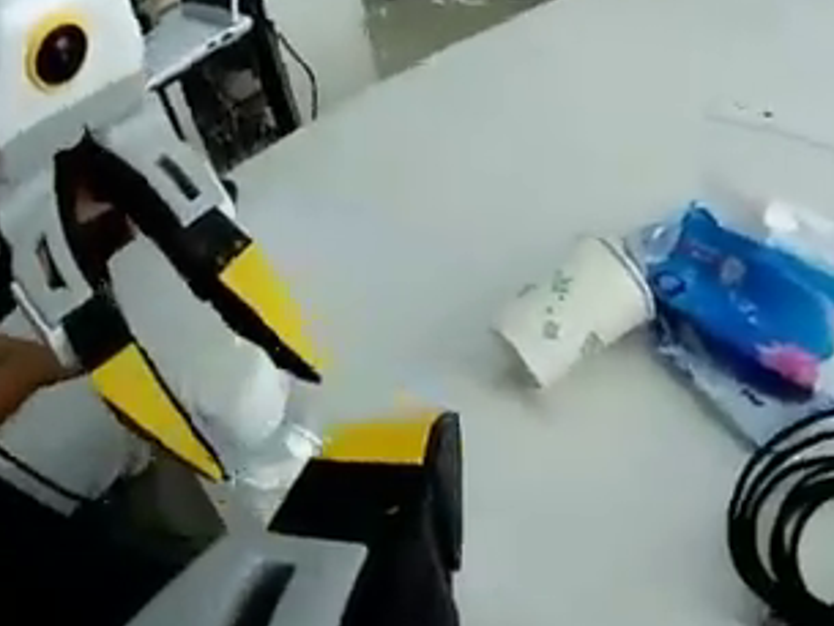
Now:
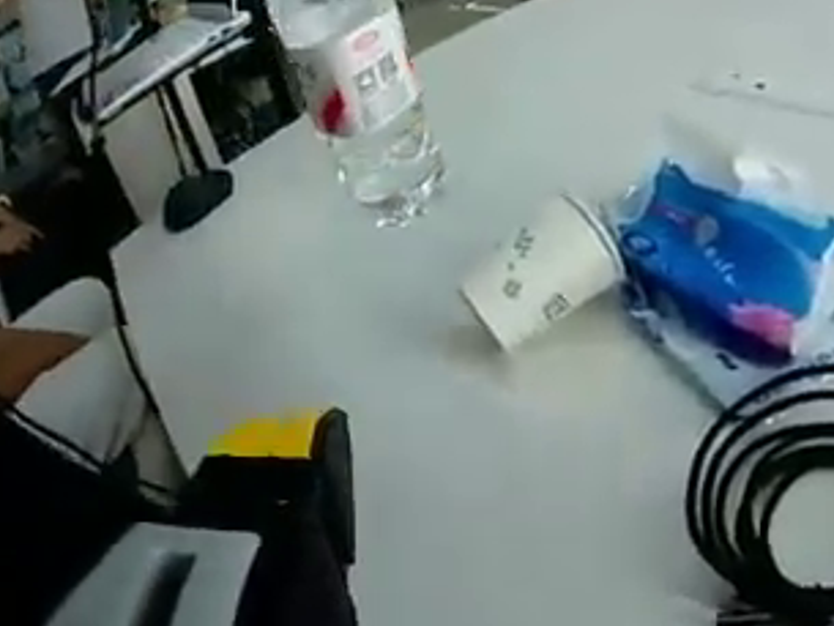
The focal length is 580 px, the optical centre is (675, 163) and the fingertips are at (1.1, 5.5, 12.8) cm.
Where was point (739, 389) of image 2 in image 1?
[769, 425]
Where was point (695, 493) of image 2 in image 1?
[734, 521]
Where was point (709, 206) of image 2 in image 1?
[736, 249]
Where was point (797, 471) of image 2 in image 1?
[820, 499]
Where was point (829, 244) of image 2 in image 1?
out of view
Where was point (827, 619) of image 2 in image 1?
out of view
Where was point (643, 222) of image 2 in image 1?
[671, 261]
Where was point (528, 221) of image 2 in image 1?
[563, 263]
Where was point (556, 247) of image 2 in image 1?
[592, 289]
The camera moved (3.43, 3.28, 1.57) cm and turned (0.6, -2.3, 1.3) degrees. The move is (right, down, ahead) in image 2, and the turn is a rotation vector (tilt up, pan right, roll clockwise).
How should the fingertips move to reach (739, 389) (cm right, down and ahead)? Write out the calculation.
Same point in image 1: (769, 425)
Lens distortion: too large to triangulate
Depth by eye ≈ 28.5 cm
Right of the camera ≈ 3.4 cm
Down from the camera ≈ 11.8 cm
Offset = (right, down, depth) - fingertips = (3.4, 11.8, 28.5) - (1.1, 5.5, 12.8) = (2.3, 6.3, 15.7) cm
Between the fingers? no
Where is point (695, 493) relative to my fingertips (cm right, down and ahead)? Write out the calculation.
Same point in image 1: (734, 521)
Lens distortion: too large to triangulate
Depth by eye ≈ 23.7 cm
Right of the camera ≈ 1.0 cm
Down from the camera ≈ 15.3 cm
Offset = (right, down, depth) - fingertips = (1.0, 15.3, 23.7) - (1.1, 5.5, 12.8) = (-0.1, 9.8, 10.9) cm
Between the fingers? no
